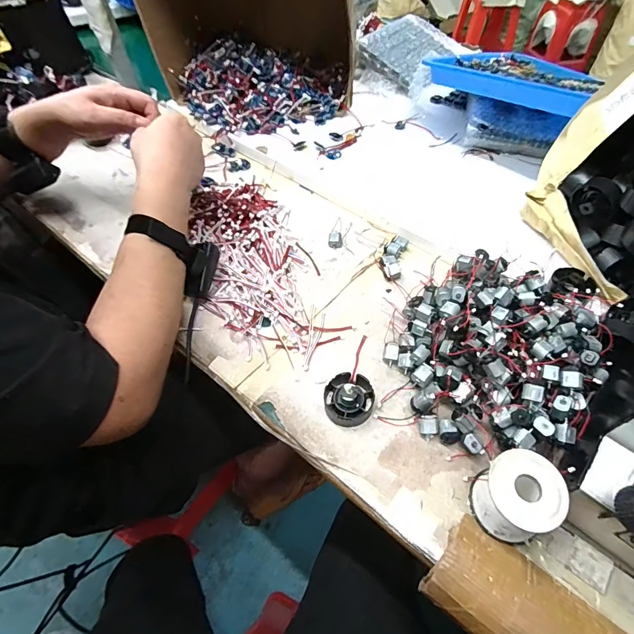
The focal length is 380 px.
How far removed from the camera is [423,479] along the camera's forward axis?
0.372 m

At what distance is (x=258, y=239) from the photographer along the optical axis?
0.561 meters

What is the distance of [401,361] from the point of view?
1.422 ft

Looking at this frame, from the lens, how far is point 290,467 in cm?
103.5

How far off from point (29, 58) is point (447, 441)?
3.546ft

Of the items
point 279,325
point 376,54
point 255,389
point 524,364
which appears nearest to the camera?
point 524,364

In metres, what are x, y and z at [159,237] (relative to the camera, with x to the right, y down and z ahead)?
(-0.166, -0.086, 0.438)

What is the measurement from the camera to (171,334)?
44.6cm

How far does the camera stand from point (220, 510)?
1.033 meters

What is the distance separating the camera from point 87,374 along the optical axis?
37.1cm

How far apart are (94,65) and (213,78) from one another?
0.347m

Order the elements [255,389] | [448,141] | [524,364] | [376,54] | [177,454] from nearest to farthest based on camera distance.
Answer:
1. [524,364]
2. [255,389]
3. [177,454]
4. [448,141]
5. [376,54]

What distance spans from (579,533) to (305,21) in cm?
104.5

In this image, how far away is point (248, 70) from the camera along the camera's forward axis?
0.760 metres

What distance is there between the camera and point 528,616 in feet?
0.974

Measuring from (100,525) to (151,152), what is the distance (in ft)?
1.652

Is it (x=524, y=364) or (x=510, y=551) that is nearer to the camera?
(x=510, y=551)

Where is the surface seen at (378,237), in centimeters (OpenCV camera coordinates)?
(9.5, -11.9, 57.0)

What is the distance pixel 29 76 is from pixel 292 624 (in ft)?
3.459

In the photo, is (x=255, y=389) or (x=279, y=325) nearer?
(x=255, y=389)

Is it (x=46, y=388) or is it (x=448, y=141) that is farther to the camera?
(x=448, y=141)

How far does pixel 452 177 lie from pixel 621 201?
0.293 metres

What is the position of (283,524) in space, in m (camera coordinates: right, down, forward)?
(-0.078, 0.537, 1.014)
